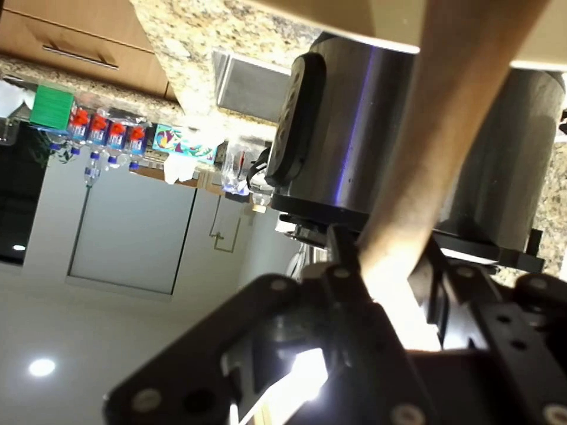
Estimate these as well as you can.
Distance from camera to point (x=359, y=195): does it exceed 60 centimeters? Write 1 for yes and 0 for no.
0
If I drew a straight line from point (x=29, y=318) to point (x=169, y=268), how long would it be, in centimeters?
~158 centimeters
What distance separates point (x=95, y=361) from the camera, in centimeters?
~515 centimeters
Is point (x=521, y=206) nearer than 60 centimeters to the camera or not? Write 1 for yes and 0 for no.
1
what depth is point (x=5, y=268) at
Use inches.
~195 inches
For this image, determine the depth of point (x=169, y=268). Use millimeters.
~5377 millimeters
